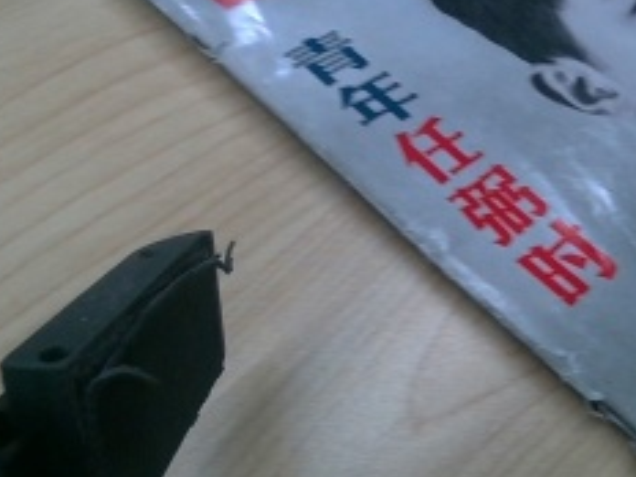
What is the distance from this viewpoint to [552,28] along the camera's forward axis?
0.509 feet

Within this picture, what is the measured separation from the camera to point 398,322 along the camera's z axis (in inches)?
4.84

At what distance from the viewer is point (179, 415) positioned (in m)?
0.081

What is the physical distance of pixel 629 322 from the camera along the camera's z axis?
0.366 feet

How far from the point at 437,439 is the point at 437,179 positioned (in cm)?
5.6

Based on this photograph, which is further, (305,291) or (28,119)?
(28,119)

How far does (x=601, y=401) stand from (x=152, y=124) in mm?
123

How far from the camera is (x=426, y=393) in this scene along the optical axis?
0.115 m

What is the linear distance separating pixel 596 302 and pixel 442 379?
35 mm

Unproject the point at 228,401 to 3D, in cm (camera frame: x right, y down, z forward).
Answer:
(-1.6, 3.1, 11.8)

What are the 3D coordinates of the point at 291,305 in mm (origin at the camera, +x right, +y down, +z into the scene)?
(-5, 14, 127)

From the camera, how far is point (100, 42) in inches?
6.91

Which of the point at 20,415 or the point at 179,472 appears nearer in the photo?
the point at 20,415

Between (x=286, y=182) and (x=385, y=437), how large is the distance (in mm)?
63

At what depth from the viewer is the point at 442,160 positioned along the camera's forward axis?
0.135 meters

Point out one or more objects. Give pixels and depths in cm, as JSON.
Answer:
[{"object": "magazine", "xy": [593, 154], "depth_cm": 13.3}]

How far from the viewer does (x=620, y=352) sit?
108mm

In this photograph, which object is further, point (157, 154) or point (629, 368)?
point (157, 154)
